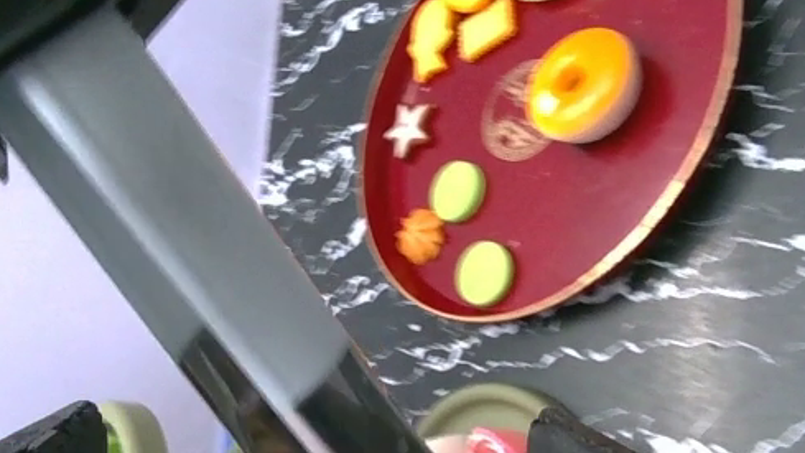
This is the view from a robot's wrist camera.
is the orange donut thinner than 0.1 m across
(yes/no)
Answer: yes
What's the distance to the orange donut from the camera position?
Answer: 0.411 m
